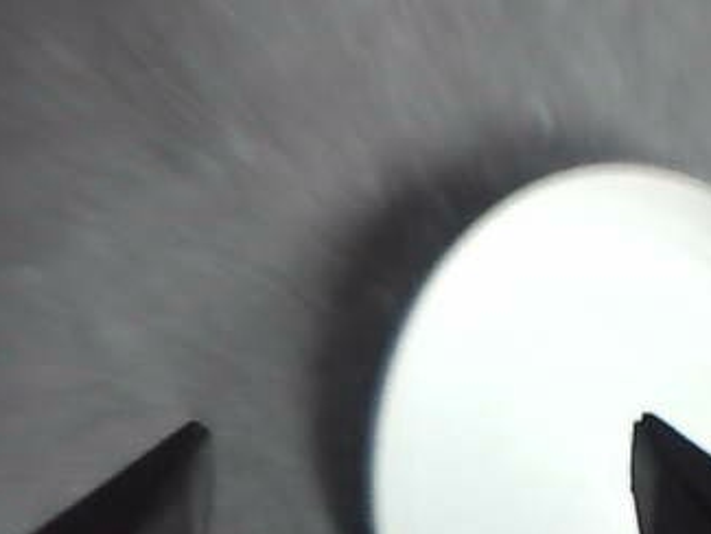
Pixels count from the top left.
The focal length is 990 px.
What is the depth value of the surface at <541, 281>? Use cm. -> The camera sees the surface at <541, 281> at a depth of 32.8 cm.
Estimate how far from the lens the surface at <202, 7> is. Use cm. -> The surface at <202, 7> appears at a camera distance of 30.8 cm.
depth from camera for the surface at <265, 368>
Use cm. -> The camera's distance to the surface at <265, 368> comes out to 30.4 cm.
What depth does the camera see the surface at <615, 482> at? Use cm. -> Looking through the camera, the surface at <615, 482> is about 33.2 cm away.
